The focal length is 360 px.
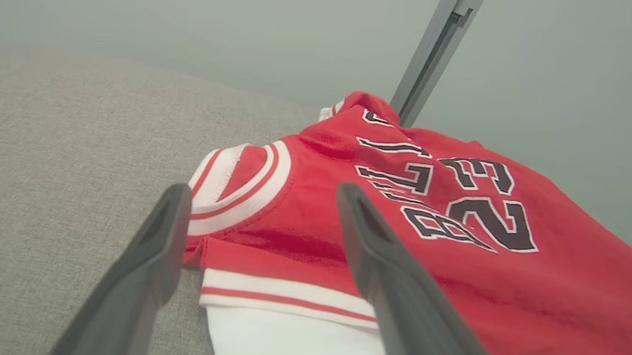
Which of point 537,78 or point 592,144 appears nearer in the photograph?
point 537,78

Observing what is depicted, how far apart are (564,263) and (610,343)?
0.064m

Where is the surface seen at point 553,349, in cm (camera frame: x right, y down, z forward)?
(14.2, 10.4, 23.5)

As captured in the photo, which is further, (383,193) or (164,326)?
(383,193)

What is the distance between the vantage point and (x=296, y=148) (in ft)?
0.853

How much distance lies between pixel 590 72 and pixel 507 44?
0.587 ft

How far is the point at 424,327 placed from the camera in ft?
0.220

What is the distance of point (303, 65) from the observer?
27.72 inches

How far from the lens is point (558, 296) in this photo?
0.829 feet

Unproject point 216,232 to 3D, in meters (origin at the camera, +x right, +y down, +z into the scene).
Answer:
(-0.058, 0.032, 0.208)

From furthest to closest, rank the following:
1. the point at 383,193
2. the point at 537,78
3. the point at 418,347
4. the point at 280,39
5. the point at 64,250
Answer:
the point at 537,78 > the point at 280,39 > the point at 383,193 > the point at 64,250 > the point at 418,347

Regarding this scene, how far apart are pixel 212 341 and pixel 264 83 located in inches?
23.98

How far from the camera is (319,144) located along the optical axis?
0.891ft

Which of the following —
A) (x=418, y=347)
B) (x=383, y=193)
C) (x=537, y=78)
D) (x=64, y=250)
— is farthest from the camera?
(x=537, y=78)

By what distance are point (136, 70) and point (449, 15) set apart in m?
0.547

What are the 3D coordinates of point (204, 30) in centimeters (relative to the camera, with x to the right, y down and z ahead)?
(-20.8, -27.6, 65.4)

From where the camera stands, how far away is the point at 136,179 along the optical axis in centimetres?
23.9

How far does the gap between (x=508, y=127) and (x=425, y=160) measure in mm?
604

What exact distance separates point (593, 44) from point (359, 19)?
0.431 meters

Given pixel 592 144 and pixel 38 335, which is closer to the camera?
pixel 38 335

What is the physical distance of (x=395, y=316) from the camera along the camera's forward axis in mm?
72

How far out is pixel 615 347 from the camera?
0.252 m

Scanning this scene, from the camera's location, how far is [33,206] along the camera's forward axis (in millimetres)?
196
